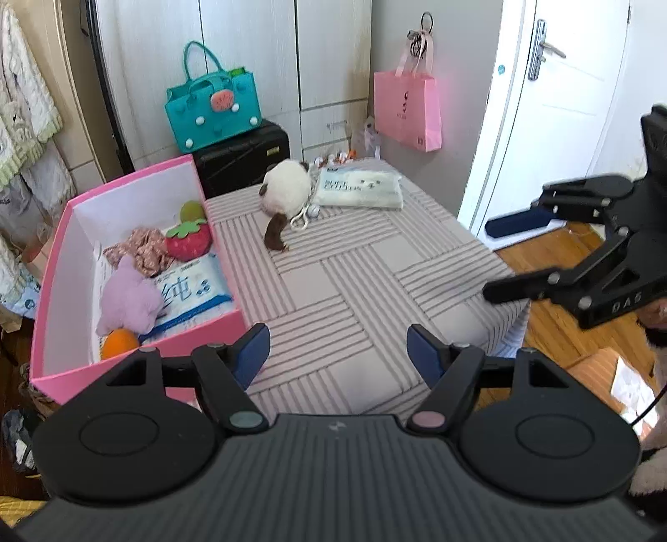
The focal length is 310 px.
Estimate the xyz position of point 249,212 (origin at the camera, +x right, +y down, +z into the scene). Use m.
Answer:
(-0.133, -0.068, 0.461)

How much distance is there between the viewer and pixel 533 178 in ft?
3.497

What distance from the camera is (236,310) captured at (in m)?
0.206

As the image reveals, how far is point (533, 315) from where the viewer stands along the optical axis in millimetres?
1112

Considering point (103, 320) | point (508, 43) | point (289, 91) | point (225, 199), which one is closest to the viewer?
point (103, 320)

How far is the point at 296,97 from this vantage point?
1134 mm

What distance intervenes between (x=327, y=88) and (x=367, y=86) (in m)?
0.204

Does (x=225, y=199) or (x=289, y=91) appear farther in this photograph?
(x=289, y=91)

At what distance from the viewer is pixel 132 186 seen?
357 mm

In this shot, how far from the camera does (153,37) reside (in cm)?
69.0

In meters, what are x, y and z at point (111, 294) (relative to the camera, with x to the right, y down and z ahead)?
(-0.246, 0.040, 0.276)

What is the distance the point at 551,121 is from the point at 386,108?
65.3cm

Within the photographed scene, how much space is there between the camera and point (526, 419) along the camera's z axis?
2.12 inches

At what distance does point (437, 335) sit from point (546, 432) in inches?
11.11

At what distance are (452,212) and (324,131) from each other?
663 millimetres

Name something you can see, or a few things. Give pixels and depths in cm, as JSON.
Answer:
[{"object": "floral scrunchie", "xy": [144, 248], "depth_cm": 33.7}, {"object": "strawberry plush", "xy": [188, 242], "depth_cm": 36.2}, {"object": "black suitcase", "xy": [242, 156], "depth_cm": 94.9}, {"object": "teal bag", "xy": [213, 113], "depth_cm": 84.2}, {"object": "white tissue pack", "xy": [359, 190], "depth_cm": 47.3}, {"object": "pink bag", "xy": [409, 111], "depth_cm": 98.6}]

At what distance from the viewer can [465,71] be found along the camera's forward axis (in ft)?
2.547

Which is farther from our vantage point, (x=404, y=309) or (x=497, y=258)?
(x=497, y=258)
